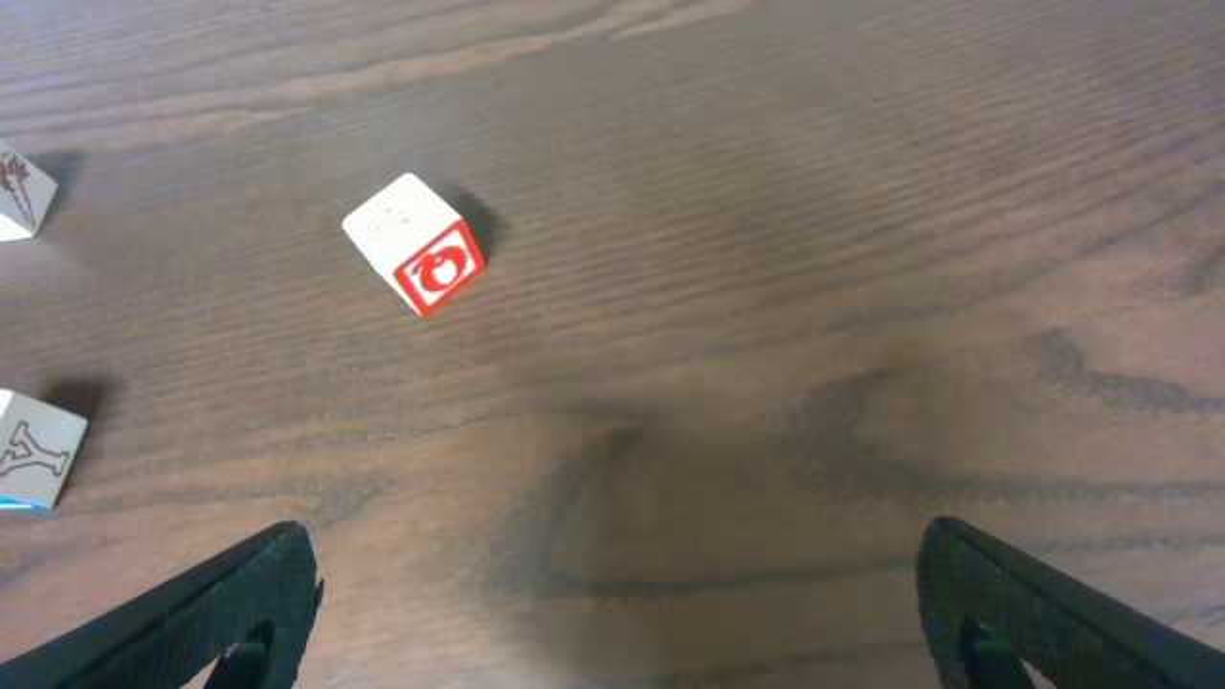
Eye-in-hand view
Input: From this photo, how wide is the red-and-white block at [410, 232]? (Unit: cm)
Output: Roughly 4.1 centimeters.
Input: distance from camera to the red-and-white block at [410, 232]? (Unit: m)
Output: Roughly 0.199 meters.
